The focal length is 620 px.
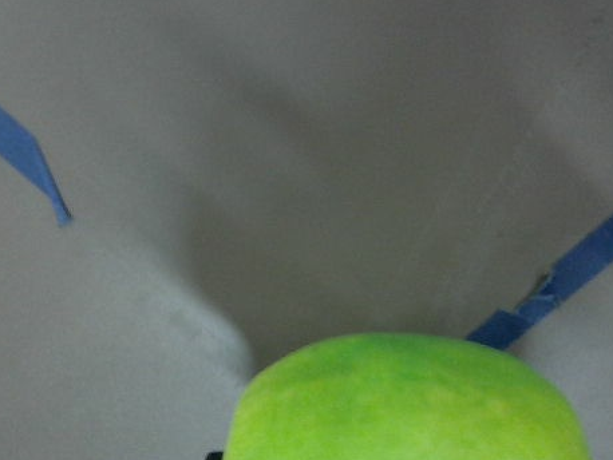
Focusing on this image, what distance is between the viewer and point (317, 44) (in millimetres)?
140

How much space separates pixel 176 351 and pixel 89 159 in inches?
2.17

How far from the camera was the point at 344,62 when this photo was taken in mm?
140

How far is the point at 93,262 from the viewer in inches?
6.42

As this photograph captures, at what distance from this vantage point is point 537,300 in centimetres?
15.4

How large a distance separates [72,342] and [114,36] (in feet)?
0.270

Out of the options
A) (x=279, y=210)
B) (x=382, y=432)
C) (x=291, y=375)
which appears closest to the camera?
(x=382, y=432)

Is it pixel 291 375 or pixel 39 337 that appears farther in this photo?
pixel 39 337

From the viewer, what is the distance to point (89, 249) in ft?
0.531

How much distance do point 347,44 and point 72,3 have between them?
6.1cm

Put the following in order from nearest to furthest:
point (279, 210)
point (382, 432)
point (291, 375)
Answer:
1. point (382, 432)
2. point (291, 375)
3. point (279, 210)

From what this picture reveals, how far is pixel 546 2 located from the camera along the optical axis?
0.433ft

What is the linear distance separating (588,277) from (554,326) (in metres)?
0.015

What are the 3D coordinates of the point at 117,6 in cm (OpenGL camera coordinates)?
(-4.2, 4.9, -14.1)

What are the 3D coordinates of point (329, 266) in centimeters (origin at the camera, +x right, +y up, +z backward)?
(0.6, -0.9, -15.7)

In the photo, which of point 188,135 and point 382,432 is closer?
point 382,432

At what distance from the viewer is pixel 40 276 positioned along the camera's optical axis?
166 millimetres

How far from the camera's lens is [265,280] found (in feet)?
0.525

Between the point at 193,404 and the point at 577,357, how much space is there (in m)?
0.105

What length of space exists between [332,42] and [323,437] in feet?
0.276

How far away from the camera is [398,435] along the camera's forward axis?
109 mm

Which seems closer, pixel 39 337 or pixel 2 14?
pixel 2 14

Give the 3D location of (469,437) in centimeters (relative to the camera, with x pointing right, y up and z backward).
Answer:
(2.9, -3.7, -10.7)
